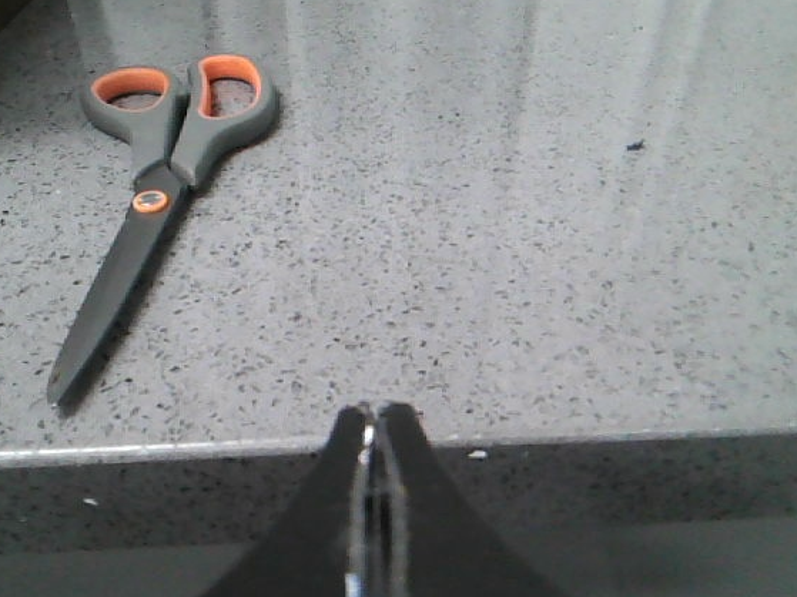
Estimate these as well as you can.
**Question:** Could you estimate how far the scissors seen at <156, 188> is from the camera?
**Answer:** roughly 0.236 m

**Question:** Test item: indicate whether the scissors seen at <156, 188> is located left or right of the gripper.
**Answer:** left

**Question:** How much up or down, in tool terms, separates the jaws' aim from the scissors seen at <156, 188>?
**Answer:** 0.012 m up

